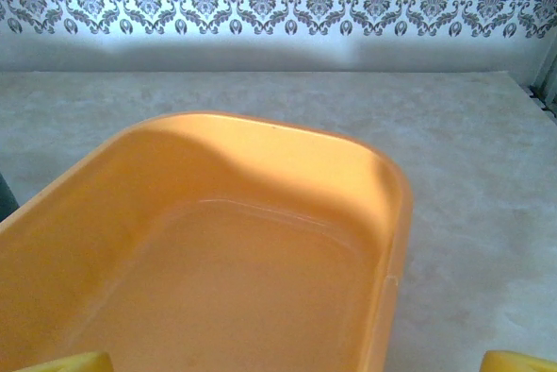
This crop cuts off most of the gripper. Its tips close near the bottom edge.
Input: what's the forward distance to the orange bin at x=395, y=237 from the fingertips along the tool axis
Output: That'd be 0.069 meters.
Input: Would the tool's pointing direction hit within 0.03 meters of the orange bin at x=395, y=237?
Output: No
